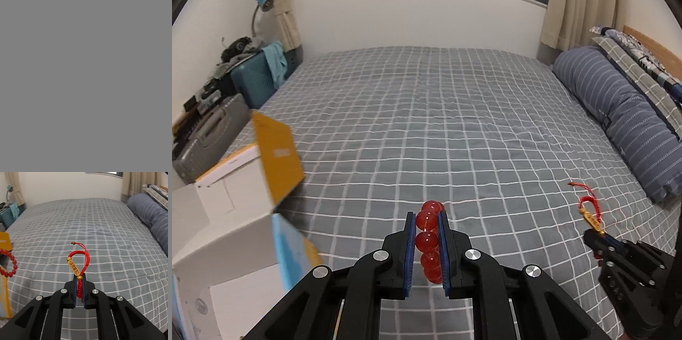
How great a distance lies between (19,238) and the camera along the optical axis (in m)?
0.430

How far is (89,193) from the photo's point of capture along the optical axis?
0.796m

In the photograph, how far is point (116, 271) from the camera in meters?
0.261

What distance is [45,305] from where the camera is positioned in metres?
0.059

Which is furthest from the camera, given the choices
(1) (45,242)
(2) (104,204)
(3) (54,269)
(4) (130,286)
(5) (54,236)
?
(2) (104,204)

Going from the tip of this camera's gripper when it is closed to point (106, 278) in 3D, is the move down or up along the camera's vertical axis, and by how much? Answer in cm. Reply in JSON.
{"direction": "down", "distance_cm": 3.6}

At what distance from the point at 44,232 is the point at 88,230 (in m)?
0.279

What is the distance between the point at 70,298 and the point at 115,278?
21.5cm

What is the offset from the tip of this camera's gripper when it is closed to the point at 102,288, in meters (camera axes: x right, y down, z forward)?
(0.063, 0.061, 0.097)

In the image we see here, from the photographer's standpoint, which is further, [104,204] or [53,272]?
[104,204]

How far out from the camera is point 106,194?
78.1 centimetres

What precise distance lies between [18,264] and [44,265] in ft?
0.490

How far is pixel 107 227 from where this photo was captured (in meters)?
0.470

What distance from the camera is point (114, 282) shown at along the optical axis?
0.237 metres

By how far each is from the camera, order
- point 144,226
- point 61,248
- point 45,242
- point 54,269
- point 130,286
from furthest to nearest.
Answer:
point 144,226 → point 45,242 → point 61,248 → point 54,269 → point 130,286

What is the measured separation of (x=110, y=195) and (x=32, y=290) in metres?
1.212

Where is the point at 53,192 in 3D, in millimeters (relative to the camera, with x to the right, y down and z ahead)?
(-403, -857, 758)

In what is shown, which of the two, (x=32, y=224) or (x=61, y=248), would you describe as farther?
(x=32, y=224)

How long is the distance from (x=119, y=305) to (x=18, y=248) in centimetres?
53.5

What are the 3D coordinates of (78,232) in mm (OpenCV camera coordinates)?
(-27, -130, 428)

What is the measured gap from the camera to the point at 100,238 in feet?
1.280

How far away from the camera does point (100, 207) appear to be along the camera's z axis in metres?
0.699

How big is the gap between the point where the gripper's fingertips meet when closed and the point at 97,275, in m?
0.139

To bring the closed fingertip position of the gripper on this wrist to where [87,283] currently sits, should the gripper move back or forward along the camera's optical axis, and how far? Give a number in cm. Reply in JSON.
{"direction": "back", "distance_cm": 3.6}

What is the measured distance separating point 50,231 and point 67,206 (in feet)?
1.572

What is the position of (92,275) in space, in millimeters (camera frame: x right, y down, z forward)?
(29, 64, 254)
